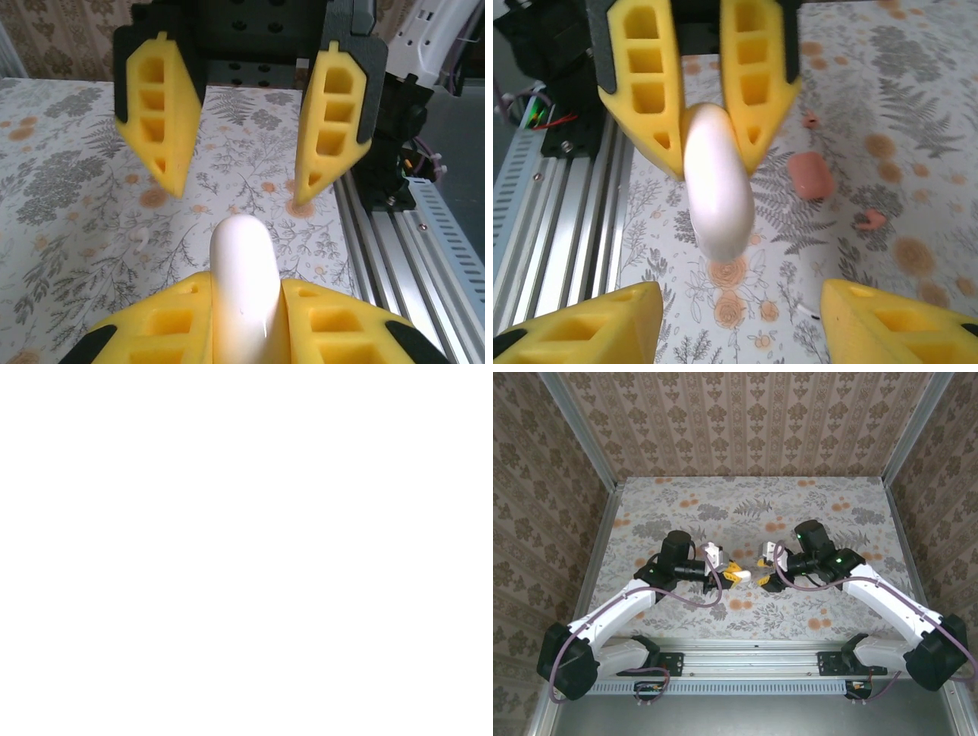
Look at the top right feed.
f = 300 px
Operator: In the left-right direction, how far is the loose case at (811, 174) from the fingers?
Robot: 0.085 meters right
